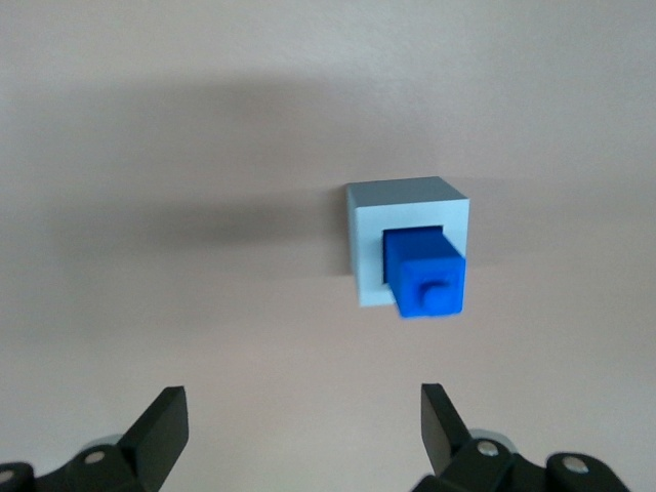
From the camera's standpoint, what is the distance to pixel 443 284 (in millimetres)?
269

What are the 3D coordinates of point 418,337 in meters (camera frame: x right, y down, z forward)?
(0.098, 0.104, 0.450)

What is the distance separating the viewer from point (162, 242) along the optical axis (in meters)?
0.39

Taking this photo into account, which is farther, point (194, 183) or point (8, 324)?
point (8, 324)

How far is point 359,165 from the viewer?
0.37 metres

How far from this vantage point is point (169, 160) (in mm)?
361

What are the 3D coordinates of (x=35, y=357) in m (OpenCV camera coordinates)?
(-0.330, 0.123, 0.434)

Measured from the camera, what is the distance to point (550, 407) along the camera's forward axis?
501mm

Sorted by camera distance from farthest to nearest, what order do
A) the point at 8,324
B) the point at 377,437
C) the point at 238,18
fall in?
the point at 377,437 > the point at 8,324 > the point at 238,18

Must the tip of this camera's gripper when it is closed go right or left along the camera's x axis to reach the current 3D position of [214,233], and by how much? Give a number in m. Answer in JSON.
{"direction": "left", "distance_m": 0.107}

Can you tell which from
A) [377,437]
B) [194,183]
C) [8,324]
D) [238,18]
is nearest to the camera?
[238,18]

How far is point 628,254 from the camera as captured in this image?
0.42 meters

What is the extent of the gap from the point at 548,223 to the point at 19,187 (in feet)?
1.69

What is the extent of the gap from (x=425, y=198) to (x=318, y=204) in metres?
0.11

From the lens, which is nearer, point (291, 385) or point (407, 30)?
point (407, 30)

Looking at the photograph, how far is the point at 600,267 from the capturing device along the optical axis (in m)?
0.43

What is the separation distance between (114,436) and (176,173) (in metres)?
0.35

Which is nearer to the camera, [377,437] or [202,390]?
[202,390]

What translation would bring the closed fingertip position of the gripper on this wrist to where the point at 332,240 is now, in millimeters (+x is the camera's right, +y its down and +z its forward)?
(10, -60, 244)

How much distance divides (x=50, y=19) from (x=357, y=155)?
27.2 cm

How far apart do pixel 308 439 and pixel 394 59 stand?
446mm

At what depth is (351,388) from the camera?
47.4cm

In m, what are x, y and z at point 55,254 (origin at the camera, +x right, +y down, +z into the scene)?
(-0.276, 0.008, 0.390)

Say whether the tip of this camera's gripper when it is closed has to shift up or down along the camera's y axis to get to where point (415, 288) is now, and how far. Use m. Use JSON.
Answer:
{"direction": "up", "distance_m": 0.025}

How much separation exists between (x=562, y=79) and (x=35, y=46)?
449 mm

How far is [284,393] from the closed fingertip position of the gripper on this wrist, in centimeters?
34.2

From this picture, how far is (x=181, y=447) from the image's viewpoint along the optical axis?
13.4 centimetres
